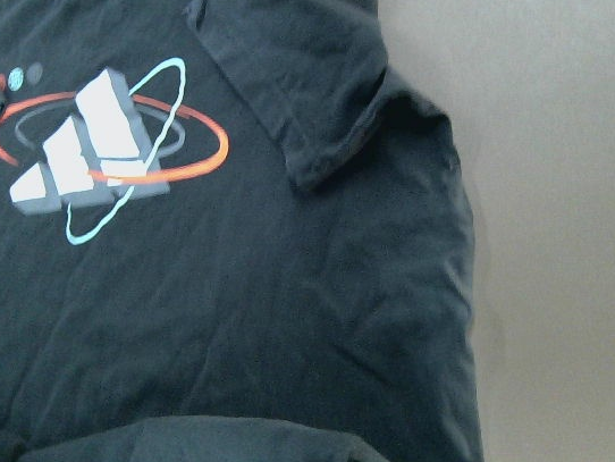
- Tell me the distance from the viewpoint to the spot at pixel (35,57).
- Around 446 millimeters.
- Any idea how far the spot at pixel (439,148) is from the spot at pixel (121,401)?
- Around 271 millimeters.
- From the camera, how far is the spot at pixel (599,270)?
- Around 286 millimeters.
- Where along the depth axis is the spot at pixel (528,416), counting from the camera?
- Around 289 millimeters.
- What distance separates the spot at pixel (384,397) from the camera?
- Around 305 millimeters.
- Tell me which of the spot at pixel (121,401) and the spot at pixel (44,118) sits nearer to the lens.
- The spot at pixel (121,401).
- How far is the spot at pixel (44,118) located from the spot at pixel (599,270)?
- Around 424 millimeters.
